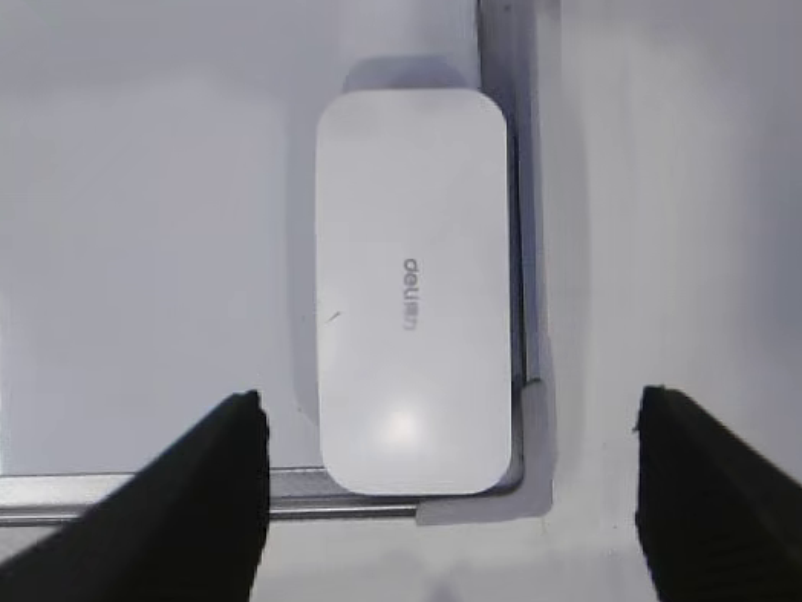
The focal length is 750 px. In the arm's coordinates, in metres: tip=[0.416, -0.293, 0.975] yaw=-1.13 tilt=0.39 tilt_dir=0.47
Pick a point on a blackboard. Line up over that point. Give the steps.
Blackboard: at (149, 247)
Where the gripper would land: (446, 349)
Offset right in the image ≈ -0.106 m
Offset up in the image ≈ 0.033 m
Image right, in the arm's axes = (cos(yaw), sin(yaw)) = (cos(-1.13), sin(-1.13)) = (0.427, -0.904)
Image up, in the arm's axes = (-sin(yaw), cos(yaw)) = (0.904, 0.427)
Move = offset right × image right + offset up × image up = -0.106 × (0.427, -0.904) + 0.033 × (0.904, 0.427) = (-0.015, 0.110) m
New position = tip + move = (0.416, -0.293) + (-0.015, 0.110) = (0.401, -0.183) m
Length of the move = √((-0.015)² + 0.110²) = 0.111 m
Already lined up (within 0.02 m)? 0.111 ≥ 0.02, so no
